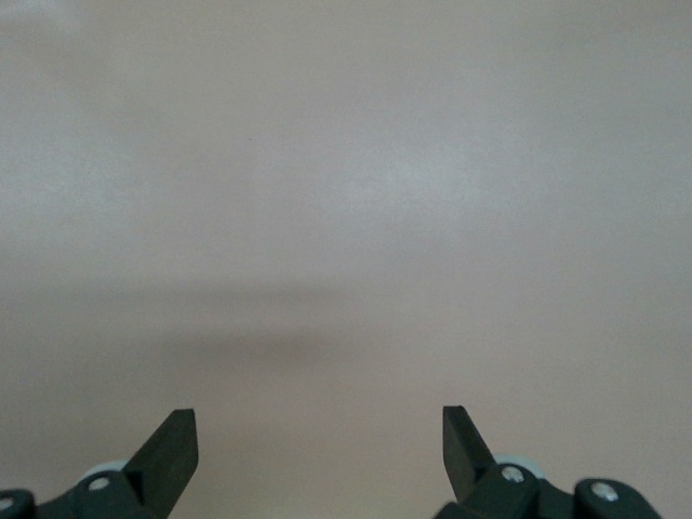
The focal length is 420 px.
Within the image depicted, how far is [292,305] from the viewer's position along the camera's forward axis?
63.6 cm

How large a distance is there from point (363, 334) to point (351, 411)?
12.3cm

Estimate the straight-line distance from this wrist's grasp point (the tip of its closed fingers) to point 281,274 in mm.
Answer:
479

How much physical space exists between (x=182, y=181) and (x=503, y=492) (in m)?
0.622

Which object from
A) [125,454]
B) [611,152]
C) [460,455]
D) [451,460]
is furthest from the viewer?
[125,454]

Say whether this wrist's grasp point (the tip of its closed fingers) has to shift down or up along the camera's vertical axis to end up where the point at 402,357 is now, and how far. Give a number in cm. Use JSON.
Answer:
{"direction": "down", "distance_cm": 8.8}

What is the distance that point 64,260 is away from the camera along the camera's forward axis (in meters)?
0.634

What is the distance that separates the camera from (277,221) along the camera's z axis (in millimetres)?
626

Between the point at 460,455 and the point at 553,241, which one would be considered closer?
the point at 460,455

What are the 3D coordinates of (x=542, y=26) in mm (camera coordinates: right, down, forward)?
(279, -339, 598)

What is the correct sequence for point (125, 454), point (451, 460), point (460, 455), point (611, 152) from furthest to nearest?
point (125, 454) > point (611, 152) > point (451, 460) > point (460, 455)

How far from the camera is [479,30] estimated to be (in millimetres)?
599

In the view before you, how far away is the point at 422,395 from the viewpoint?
2.120ft

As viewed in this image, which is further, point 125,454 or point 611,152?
point 125,454

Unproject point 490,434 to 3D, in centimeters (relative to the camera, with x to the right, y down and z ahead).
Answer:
(22.1, 27.0, 65.0)

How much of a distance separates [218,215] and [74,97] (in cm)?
27.5

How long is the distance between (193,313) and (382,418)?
335 mm

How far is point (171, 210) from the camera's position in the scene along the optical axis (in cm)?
62.6

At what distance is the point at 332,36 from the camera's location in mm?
602

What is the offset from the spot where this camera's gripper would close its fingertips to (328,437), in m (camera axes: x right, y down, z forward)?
(-0.021, 0.216, 0.489)

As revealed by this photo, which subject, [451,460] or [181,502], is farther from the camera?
[181,502]

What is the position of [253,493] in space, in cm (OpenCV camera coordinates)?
(-15.2, 37.1, 66.3)

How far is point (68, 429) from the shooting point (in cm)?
65.6

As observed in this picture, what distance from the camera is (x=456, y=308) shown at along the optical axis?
63.4 centimetres

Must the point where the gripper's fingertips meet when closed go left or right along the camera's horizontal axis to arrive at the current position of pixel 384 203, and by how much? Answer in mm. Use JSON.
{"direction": "right", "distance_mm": 64}

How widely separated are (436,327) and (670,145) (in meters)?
0.435

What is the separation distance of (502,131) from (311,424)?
0.529 meters
